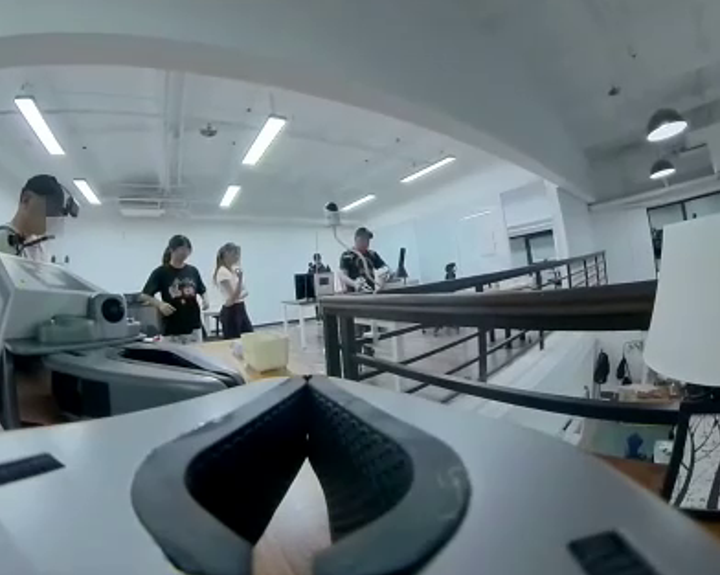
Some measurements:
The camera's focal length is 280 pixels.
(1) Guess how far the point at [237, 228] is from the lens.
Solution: 4.90 metres
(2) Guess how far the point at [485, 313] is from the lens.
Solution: 0.62 metres
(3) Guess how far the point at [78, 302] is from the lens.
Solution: 0.12 metres
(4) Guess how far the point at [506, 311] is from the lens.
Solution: 0.58 metres
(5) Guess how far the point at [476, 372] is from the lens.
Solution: 2.06 metres
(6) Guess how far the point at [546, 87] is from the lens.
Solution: 2.87 metres
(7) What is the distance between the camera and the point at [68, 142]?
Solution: 2.25 metres
